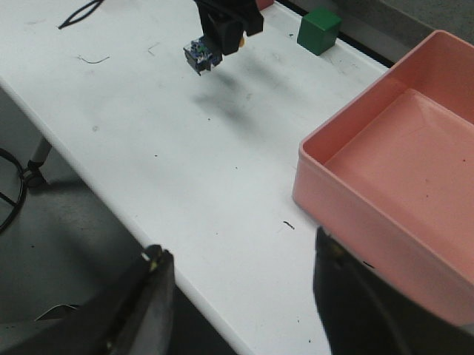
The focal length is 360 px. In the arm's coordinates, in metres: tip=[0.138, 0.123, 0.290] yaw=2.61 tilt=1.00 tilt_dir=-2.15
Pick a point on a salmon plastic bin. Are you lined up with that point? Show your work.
Salmon plastic bin: at (384, 179)
Going straight down, the gripper lands: below the picture
Gap right in the picture ~ 0.211 m
Gap up in the picture ~ 0.232 m
Picture right, in the arm's axes = (cos(yaw), sin(yaw)) = (cos(2.61), sin(2.61)) = (-0.862, 0.507)
Picture up, in the arm's axes = (-sin(yaw), cos(yaw)) = (-0.507, -0.862)
Move = gap right * picture right + gap up * picture up = 0.211 * (-0.862, 0.507) + 0.232 * (-0.507, -0.862) = (-0.300, -0.093) m
New position = tip + move = (0.138, 0.123) + (-0.300, -0.093) = (-0.162, 0.030) m
Distance to move = sqrt((-0.300)**2 + (-0.093)**2) = 0.314 m
Lined up (within 0.02 m)? 0.314 >= 0.02, so no
